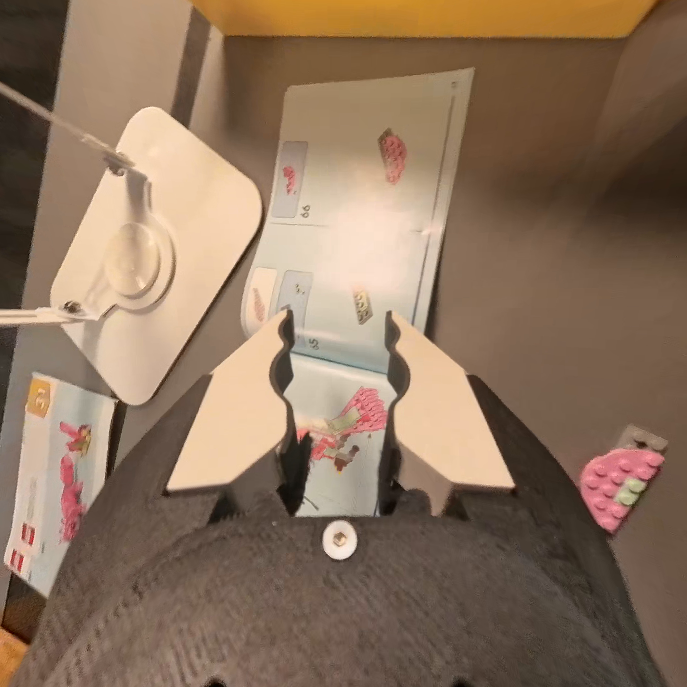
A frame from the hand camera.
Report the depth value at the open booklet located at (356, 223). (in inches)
Roughly 7.6 in from the viewpoint.
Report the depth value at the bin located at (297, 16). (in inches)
Roughly 7.3 in from the viewpoint.
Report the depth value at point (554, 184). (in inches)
Roughly 6.3 in from the viewpoint.
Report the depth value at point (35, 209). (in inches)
Roughly 56.9 in from the viewpoint.
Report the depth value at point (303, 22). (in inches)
Roughly 7.5 in from the viewpoint.
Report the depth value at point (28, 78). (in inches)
Roughly 52.2 in from the viewpoint.
